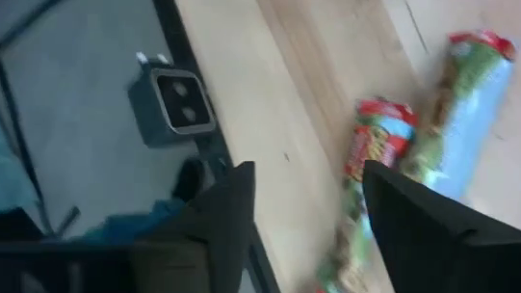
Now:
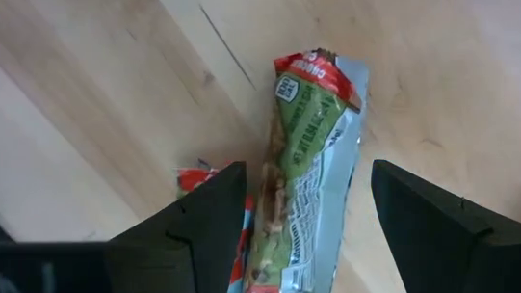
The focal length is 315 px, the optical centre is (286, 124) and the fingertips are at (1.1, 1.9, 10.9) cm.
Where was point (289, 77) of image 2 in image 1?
[463, 43]
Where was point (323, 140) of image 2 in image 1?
[485, 76]
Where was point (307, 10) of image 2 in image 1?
[478, 8]
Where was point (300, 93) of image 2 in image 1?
[472, 49]
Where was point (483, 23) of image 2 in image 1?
out of view
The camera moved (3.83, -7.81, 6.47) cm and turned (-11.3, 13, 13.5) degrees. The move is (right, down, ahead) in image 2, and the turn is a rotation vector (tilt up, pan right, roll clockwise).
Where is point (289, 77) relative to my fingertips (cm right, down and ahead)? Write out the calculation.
In image 1: (463, 43)
Lens distortion: small
With the camera's turn undone = (463, 43) rotated by (11.3, -13, -13.5) degrees = (359, -48)
Shift in y = -48 − 77 = -125 px
Pixels from centre = -48 − 124 = -172 px
Depth = (focal length × move down − pixels from centre × move ahead) / shift = (315 × (-7.81) − (-172) × 6.47) / (-125) = (-2460.15 − (-1112.84)) / (-125) = -1347.31 / (-125) = 10.8 cm
Right of the camera = (x − centre x) × depth / focal length = (289 − 286) × 10.8 / 315 = 0.1 cm
Down from the camera = (y − centre y) × depth / focal length = (77 − 124) × 10.8 / 315 = -1.6 cm
From the fingertips = (right, down, depth) − fingertips = (0.1, -1.6, 10.8) − (1.1, 1.9, 10.9) = (-1.0, -3.5, -0.1) cm
Would closing now pinch that exact spot? no
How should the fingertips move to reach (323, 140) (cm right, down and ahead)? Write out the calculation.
In image 1: (485, 76)
Lens distortion: small
With the camera's turn undone = (485, 76) rotated by (11.3, -13, -13.5) degrees = (383, -18)
Shift in y = -18 − 140 = -158 px
Pixels from centre = -18 − 124 = -142 px
Depth = (focal length × move down − pixels from centre × move ahead) / shift = (315 × (-7.81) − (-142) × 6.47) / (-158) = (-2460.15 − (-918.74)) / (-158) = -1541.41 / (-158) = 9.8 cm
Right of the camera = (x − centre x) × depth / focal length = (323 − 286) × 9.8 / 315 = 1.2 cm
Down from the camera = (y − centre y) × depth / focal length = (140 − 124) × 9.8 / 315 = 0.5 cm
From the fingertips = (right, down, depth) − fingertips = (1.2, 0.5, 9.8) − (1.1, 1.9, 10.9) = (0.1, -1.4, -1.1) cm
Would closing now pinch that exact spot? maybe
